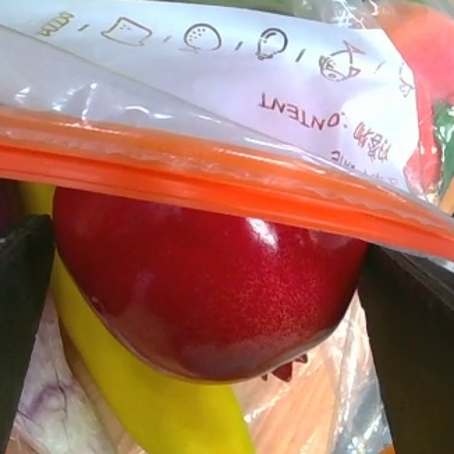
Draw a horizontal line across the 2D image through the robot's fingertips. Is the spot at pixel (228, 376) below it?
Yes.
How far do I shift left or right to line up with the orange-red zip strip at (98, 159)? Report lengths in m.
Should be 0.016 meters left.
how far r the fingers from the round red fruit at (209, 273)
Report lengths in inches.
Close to 1.7 inches.
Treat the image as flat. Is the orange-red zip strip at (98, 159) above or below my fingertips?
The orange-red zip strip at (98, 159) appears above the fingertips in the image.
